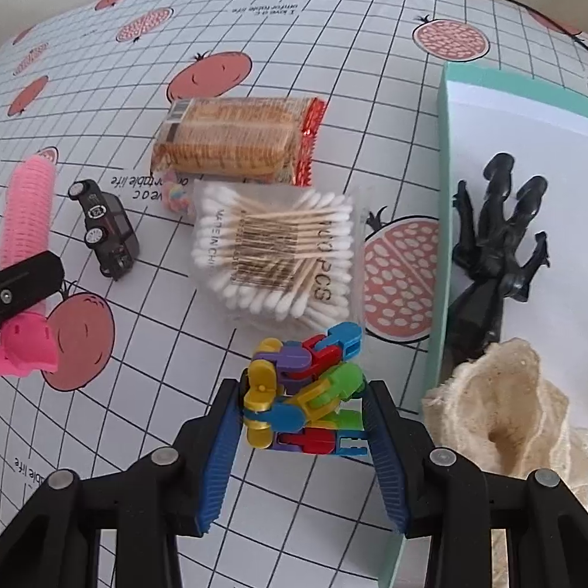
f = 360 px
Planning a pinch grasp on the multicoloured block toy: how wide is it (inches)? About 1.4 inches.
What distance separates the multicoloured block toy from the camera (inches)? Close to 4.4 inches.
